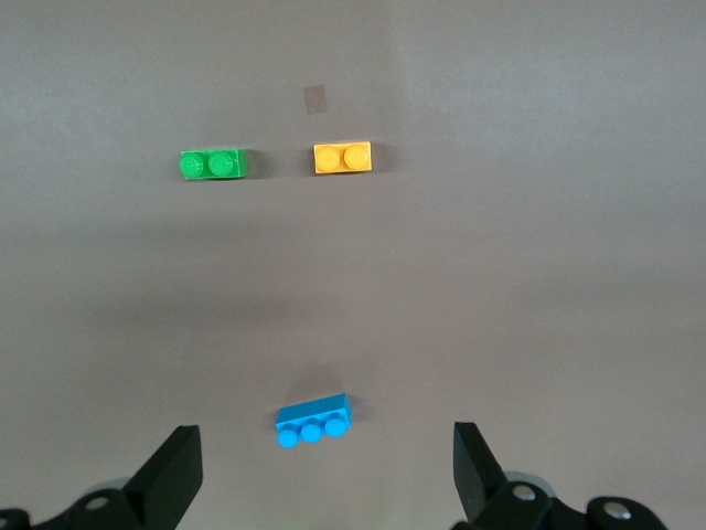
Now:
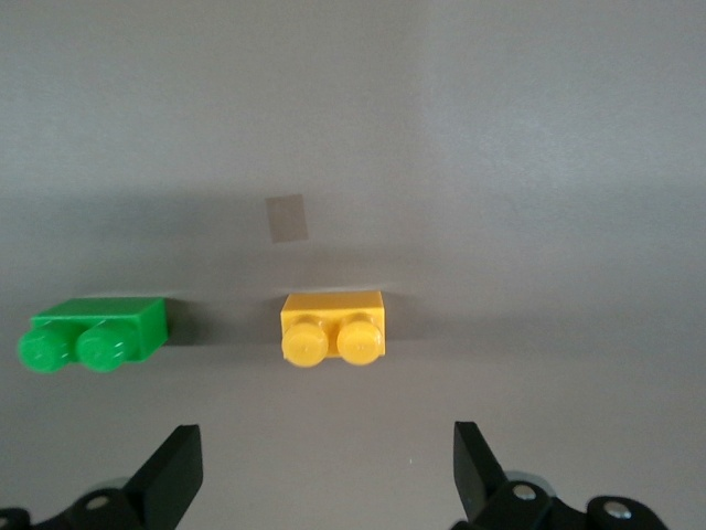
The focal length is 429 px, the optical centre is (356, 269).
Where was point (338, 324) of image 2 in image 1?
[344, 152]
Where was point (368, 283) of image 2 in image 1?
[362, 137]
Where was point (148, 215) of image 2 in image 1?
[237, 99]
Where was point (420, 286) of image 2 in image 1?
[393, 139]
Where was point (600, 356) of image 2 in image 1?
[502, 182]
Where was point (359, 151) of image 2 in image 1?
[355, 58]
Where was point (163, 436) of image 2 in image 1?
[244, 236]
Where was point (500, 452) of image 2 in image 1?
[445, 246]
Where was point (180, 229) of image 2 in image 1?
[255, 107]
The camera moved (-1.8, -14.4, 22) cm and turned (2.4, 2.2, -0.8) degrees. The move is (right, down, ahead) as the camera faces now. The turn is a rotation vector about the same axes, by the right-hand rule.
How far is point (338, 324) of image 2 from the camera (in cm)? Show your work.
In image 1: (344, 152)
Lens distortion: small
With the camera's turn undone = (344, 152) rotated by (-2.4, -2.2, 0.8) degrees = (329, 171)
Shift in y = 171 - 324 = -153 px
Pixels from centre = 171 - 269 = -98 px
Depth = (focal length * move down - pixels from centre * move ahead) / shift = (429 * (-14.4) - (-98) * 22) / (-153) = (-6177.6 - (-2156)) / (-153) = -4021.6 / (-153) = 26.3 cm
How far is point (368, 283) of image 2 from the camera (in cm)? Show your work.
In image 1: (362, 137)
Lens distortion: small
With the camera's turn undone = (362, 137) rotated by (-2.4, -2.2, 0.8) degrees = (347, 156)
Shift in y = 156 - 283 = -127 px
Pixels from centre = 156 - 269 = -113 px
Depth = (focal length * move down - pixels from centre * move ahead) / shift = (429 * (-14.4) - (-113) * 22) / (-127) = (-6177.6 - (-2486)) / (-127) = -3691.6 / (-127) = 29.1 cm
